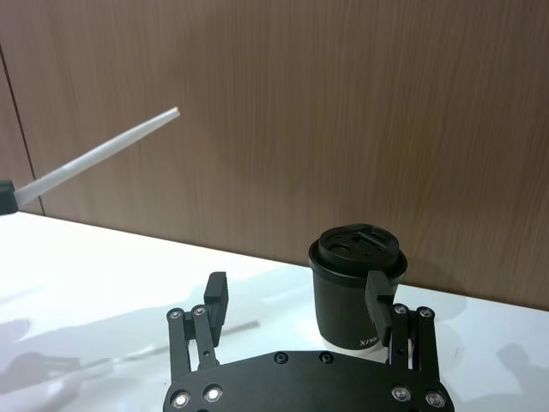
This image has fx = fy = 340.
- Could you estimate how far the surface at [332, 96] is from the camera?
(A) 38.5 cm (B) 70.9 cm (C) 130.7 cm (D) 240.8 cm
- (A)
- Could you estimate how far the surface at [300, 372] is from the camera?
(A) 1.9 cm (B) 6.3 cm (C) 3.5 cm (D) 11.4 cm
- (D)
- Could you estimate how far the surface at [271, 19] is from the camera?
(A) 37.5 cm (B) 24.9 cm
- (A)
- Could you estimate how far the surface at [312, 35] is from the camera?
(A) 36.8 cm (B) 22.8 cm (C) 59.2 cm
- (A)
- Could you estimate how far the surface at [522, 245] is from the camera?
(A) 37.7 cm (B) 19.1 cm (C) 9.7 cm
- (A)
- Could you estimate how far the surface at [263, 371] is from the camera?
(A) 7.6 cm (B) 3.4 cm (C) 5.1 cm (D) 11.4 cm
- (D)
